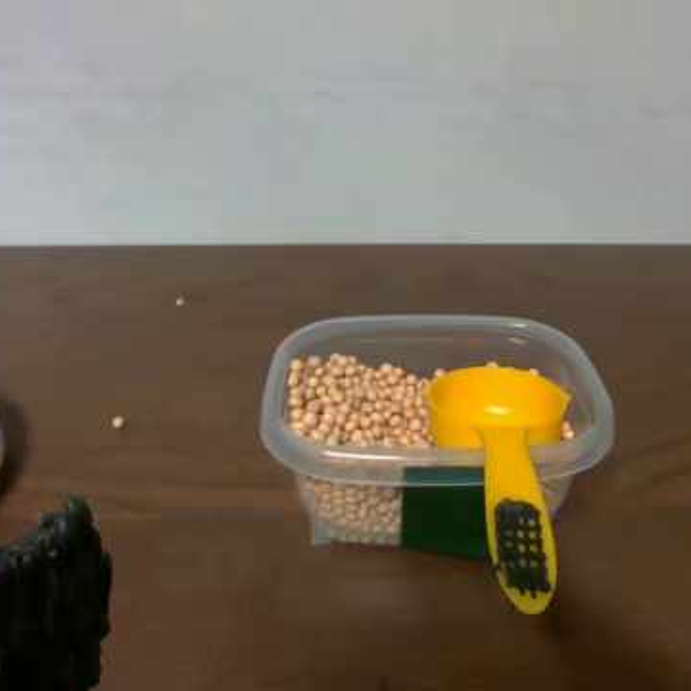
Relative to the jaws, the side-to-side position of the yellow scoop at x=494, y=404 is 5 centimetres right.
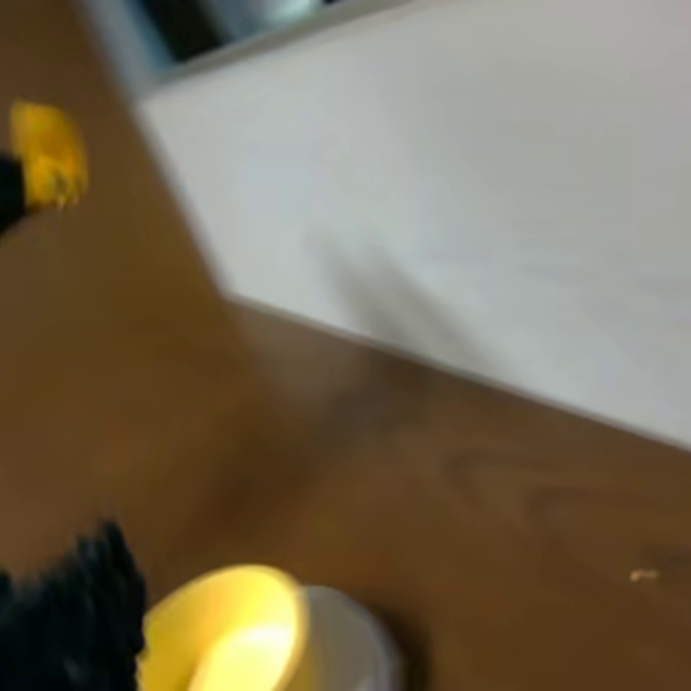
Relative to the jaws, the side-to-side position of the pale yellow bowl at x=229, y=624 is 13 centimetres left.
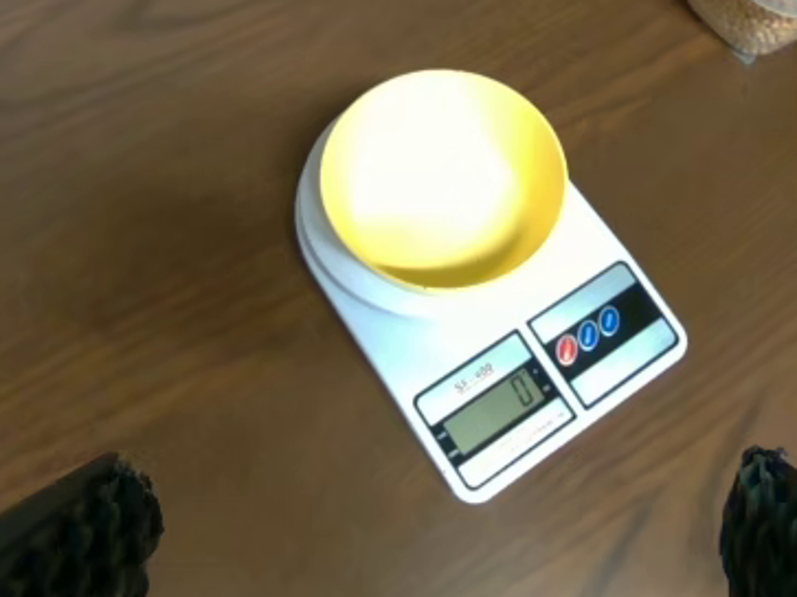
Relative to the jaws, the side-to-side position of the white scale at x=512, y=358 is 3 centimetres right.
